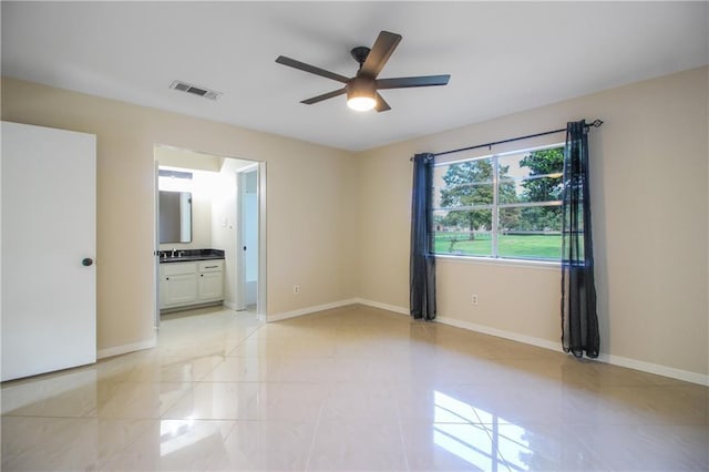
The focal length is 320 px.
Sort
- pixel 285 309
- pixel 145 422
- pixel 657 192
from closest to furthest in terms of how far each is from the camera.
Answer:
pixel 145 422 < pixel 657 192 < pixel 285 309

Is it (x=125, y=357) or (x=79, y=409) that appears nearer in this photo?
(x=79, y=409)

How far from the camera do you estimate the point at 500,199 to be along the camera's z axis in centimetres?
378

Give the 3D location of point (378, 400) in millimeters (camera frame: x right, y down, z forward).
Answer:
(174, 1202, 2328)

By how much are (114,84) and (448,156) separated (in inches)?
141

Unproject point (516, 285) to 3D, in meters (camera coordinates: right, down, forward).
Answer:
(1.81, 0.55, 3.55)

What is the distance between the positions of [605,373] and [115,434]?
3.69 m

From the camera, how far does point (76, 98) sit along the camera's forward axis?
2904mm

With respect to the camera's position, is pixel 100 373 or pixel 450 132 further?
pixel 450 132

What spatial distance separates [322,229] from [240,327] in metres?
1.81

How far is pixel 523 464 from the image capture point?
67.5 inches

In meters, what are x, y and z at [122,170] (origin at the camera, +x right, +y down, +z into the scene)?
(-2.30, -0.65, 3.15)

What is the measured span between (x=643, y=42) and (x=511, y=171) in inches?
62.4

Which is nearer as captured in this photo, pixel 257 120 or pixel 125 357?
pixel 125 357

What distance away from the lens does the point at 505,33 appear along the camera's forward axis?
2.10m

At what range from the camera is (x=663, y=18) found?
6.39ft

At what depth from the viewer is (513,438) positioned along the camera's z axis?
1925 mm

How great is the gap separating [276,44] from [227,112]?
1502 mm

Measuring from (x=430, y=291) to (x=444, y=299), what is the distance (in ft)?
0.68

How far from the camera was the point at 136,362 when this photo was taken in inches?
117

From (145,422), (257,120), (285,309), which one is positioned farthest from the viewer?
(285,309)

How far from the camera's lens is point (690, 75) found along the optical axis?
8.41 feet

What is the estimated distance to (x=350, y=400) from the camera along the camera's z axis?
2.33 m
